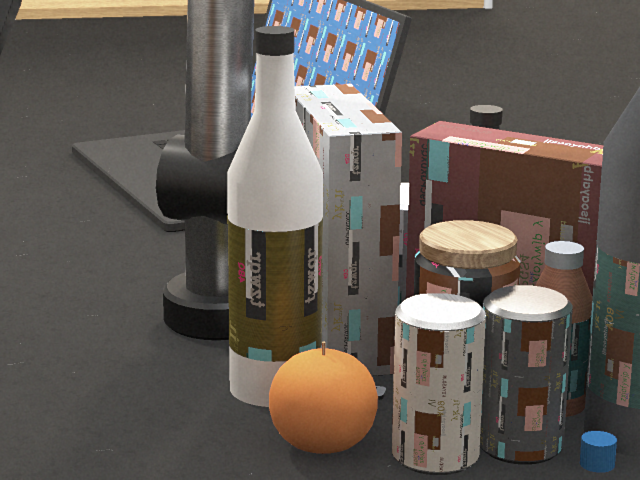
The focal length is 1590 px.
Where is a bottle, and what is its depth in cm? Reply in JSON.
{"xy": [273, 230], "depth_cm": 123.4}
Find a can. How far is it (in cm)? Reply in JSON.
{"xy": [438, 383], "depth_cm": 114.7}
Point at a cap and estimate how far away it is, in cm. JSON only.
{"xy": [598, 451], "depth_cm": 117.6}
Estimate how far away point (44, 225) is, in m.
1.707
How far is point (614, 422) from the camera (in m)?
1.206
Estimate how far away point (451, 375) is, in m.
1.145
